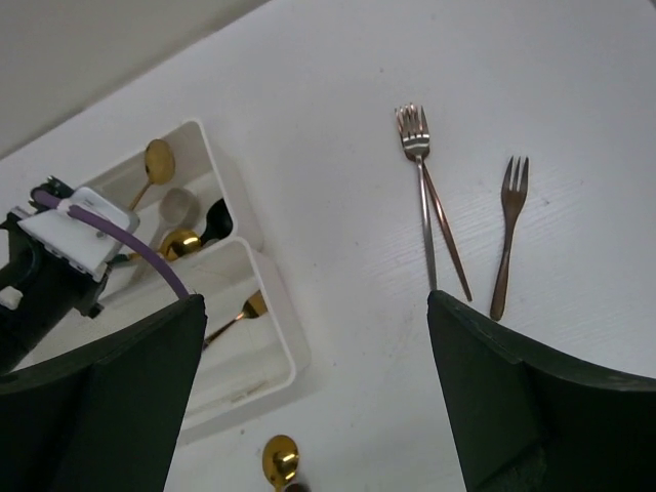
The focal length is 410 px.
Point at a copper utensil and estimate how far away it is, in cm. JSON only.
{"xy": [253, 308], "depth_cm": 44.6}
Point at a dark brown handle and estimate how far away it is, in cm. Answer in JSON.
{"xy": [443, 220], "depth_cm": 41.4}
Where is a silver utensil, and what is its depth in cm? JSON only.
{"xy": [415, 138], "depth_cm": 42.4}
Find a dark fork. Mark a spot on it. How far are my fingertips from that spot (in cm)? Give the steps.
Where the fingertips would meet: at (315, 301), depth ≈ 14.9 cm
Dark fork: at (514, 192), depth ≈ 40.3 cm
Forward = object depth - fingertip depth = 40.3 - 14.9 = 25.4 cm
Right of the fingertips ≈ 18.9 cm
Down from the fingertips ≈ -7.6 cm
Total distance = sqrt(forward^2 + right^2 + down^2) = sqrt(25.4^2 + 18.9^2 + (-7.6)^2) = 32.6 cm
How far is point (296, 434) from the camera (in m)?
0.422
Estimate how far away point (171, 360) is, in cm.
11.6
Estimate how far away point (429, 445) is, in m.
0.387
